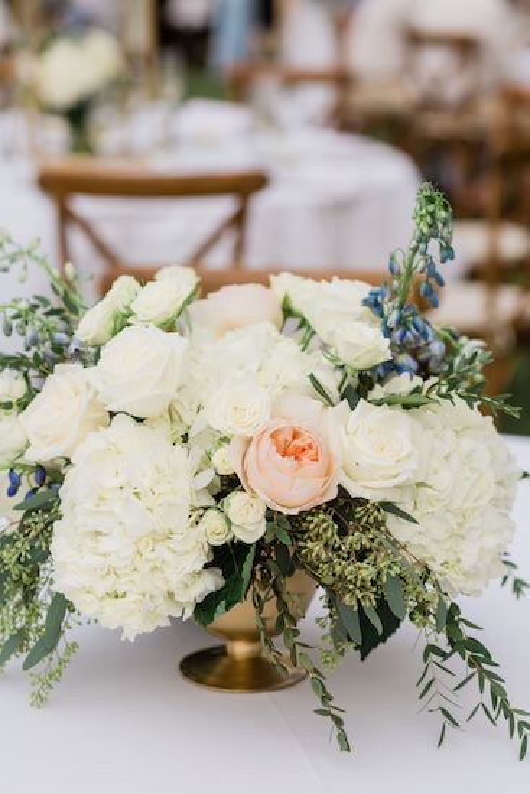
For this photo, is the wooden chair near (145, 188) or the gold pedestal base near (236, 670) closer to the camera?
The gold pedestal base is closer to the camera.

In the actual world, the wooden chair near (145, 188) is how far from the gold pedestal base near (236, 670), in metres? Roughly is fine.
Approximately 2.00 m.

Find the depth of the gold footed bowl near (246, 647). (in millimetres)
1907 mm or so.

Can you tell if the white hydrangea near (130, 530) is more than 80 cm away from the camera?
Yep.

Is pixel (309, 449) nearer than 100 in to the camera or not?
Yep.

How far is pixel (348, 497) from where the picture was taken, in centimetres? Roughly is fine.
Around 178 cm.

